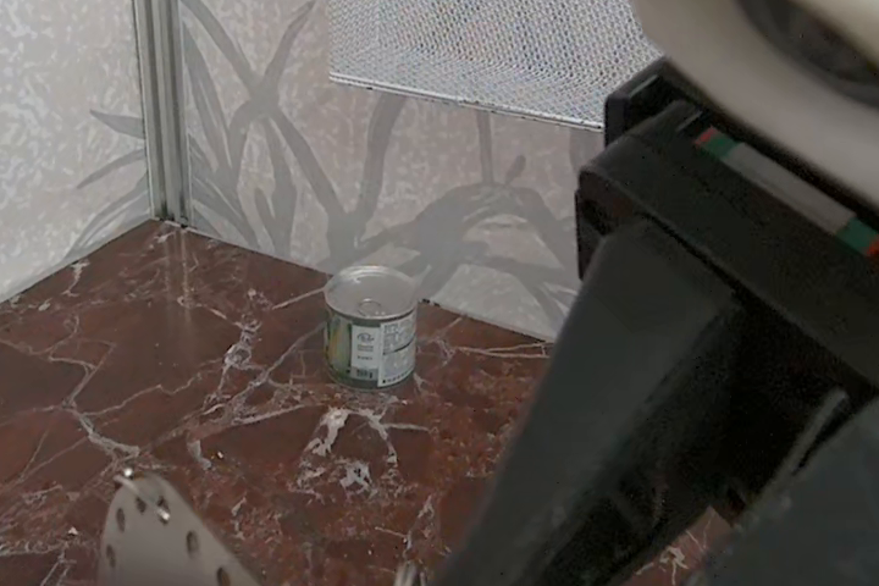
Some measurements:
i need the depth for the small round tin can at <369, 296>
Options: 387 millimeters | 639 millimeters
639 millimeters
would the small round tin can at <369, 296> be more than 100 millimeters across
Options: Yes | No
No
